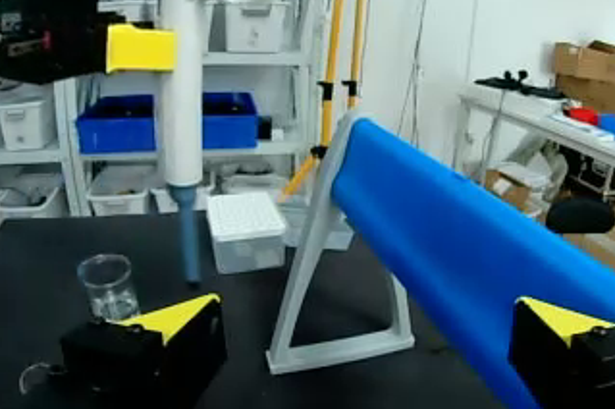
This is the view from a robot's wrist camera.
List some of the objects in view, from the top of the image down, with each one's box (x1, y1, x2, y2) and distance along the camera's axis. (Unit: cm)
1. white storage bin: [224, 2, 289, 52], 160.4 cm
2. blue storage bin: [202, 93, 258, 149], 169.0 cm
3. blue storage bin: [75, 95, 156, 154], 149.3 cm
4. white storage bin: [87, 166, 156, 216], 180.0 cm
5. cardboard box: [484, 170, 532, 210], 210.1 cm
6. white storage bin: [208, 193, 287, 274], 53.8 cm
7. white storage bin: [280, 199, 353, 251], 69.1 cm

